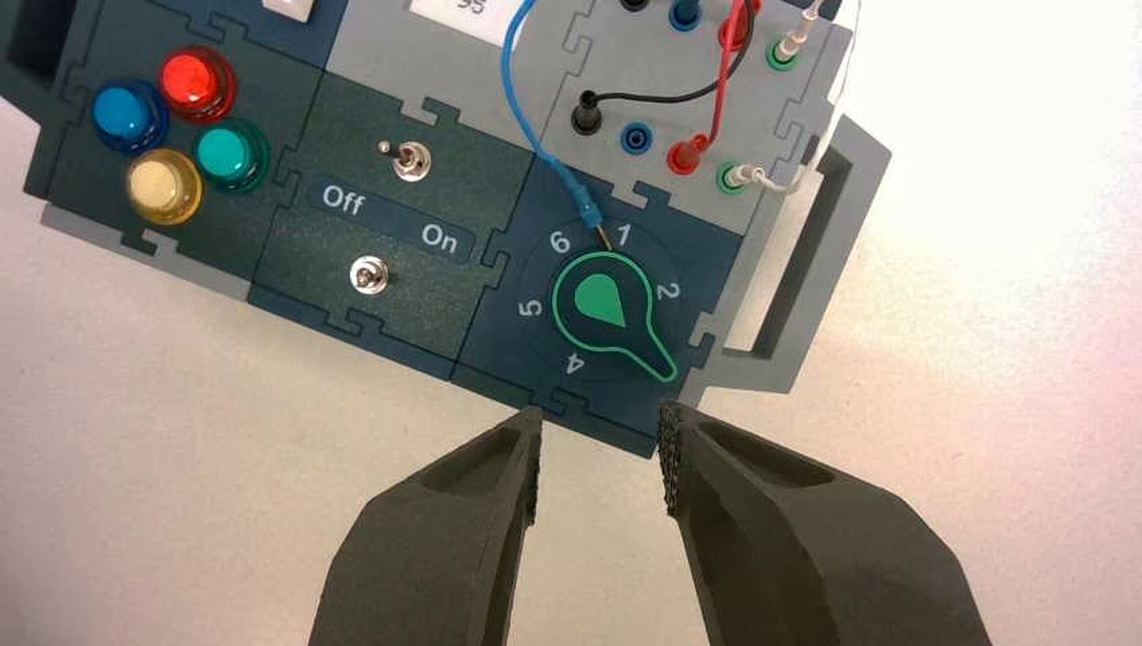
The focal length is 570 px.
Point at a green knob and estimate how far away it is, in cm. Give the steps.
Position in the image: (599, 307)
Edges: (565, 337), (653, 310)
Size in the image = sqrt((653 - 565)^2 + (337 - 310)^2) = 92 px
True size: about 3.7 cm
Distance = focal length * true size / size in the image = 570 * 3.7 / 92 = 22.9 cm
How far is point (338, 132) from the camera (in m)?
0.25
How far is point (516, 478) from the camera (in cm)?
9.4
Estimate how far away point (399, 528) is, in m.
0.07
